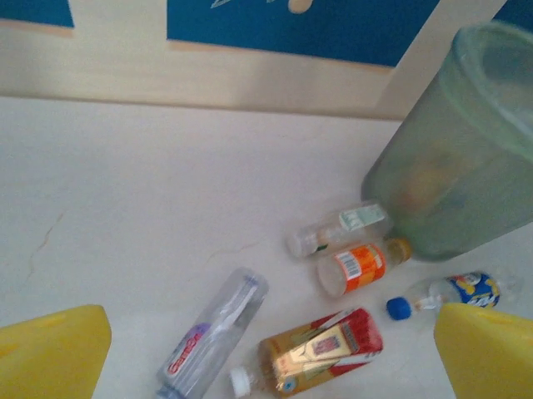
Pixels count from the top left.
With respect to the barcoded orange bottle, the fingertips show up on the left side of the frame.
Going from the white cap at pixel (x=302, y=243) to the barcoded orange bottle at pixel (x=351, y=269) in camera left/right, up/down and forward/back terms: 0.061 m right, 0.032 m down and 0.025 m back.
